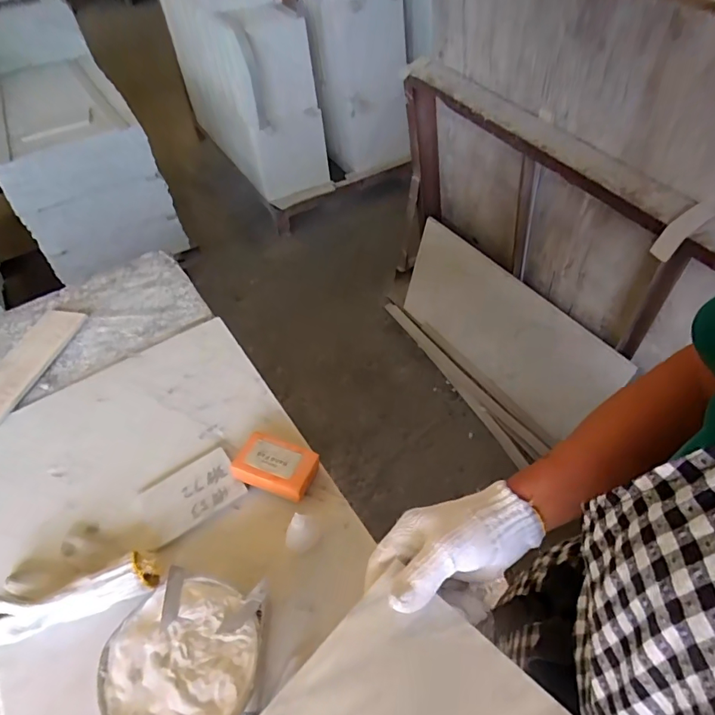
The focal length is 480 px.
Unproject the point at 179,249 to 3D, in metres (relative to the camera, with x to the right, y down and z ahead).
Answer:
(-0.662, -0.400, 1.765)

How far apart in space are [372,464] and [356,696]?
1.15 m

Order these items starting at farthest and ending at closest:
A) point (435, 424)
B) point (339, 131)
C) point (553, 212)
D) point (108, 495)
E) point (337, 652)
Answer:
point (339, 131)
point (435, 424)
point (553, 212)
point (108, 495)
point (337, 652)

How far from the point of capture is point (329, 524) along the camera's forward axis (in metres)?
0.57

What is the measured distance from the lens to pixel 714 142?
2.595ft

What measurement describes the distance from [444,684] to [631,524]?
0.568ft

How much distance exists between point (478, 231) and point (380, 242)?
0.36 metres

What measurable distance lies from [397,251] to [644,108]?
0.94m

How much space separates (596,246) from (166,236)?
1397 mm

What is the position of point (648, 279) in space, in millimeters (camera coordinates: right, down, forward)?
(630, -170, 1029)

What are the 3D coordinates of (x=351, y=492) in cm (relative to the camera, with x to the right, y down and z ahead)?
(-1.7, 39.7, 140.1)

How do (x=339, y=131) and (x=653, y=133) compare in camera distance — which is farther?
(x=339, y=131)

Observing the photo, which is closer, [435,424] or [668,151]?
[668,151]

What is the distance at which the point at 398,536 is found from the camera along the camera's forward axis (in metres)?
0.39

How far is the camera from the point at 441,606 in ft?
1.16

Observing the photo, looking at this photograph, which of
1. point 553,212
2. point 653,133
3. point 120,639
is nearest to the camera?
point 120,639

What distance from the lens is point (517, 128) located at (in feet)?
3.38

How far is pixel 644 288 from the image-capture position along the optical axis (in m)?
1.05

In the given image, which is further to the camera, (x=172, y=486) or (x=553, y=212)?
(x=553, y=212)

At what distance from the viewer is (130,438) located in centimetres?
64.4

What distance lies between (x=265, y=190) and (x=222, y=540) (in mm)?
1695

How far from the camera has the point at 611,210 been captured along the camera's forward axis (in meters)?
0.95

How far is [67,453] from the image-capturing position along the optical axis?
0.63 meters
